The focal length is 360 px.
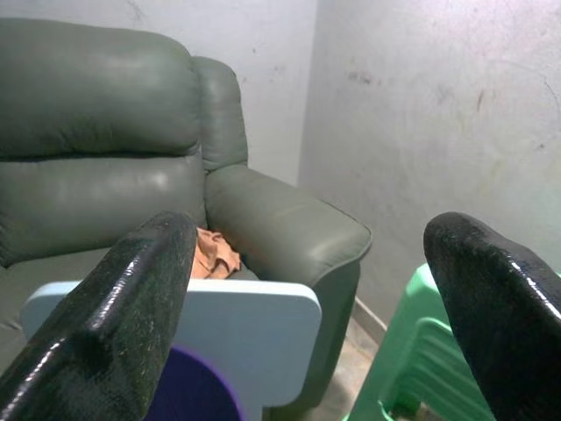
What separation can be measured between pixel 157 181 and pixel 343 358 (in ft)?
2.569

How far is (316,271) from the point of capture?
0.740 m

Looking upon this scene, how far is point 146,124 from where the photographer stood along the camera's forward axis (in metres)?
0.962

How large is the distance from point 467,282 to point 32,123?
1.055 meters

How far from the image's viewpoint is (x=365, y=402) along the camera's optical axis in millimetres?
715

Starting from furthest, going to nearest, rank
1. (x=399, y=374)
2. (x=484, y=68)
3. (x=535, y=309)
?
(x=484, y=68) > (x=399, y=374) > (x=535, y=309)

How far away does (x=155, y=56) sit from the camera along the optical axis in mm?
988

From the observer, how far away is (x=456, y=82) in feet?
2.925

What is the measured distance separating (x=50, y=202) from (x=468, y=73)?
3.540ft

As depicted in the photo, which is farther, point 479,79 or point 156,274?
point 479,79

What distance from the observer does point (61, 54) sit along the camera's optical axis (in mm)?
891

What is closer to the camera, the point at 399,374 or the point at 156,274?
the point at 156,274

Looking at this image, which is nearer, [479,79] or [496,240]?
[496,240]

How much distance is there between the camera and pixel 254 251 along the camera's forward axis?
0.851 meters

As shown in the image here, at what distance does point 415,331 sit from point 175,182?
714 mm

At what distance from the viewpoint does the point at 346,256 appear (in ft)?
2.525

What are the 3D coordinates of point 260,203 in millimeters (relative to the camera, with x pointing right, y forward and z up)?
(-49, 908, 4)

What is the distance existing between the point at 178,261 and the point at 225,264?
0.762 metres

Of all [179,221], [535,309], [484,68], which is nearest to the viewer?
[535,309]

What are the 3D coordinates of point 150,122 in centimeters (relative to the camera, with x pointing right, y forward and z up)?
(-35.2, 96.5, 22.5)

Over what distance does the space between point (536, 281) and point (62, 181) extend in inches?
41.07

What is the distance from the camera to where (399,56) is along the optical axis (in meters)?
1.042

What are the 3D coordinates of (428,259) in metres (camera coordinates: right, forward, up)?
(0.042, 0.101, -0.015)
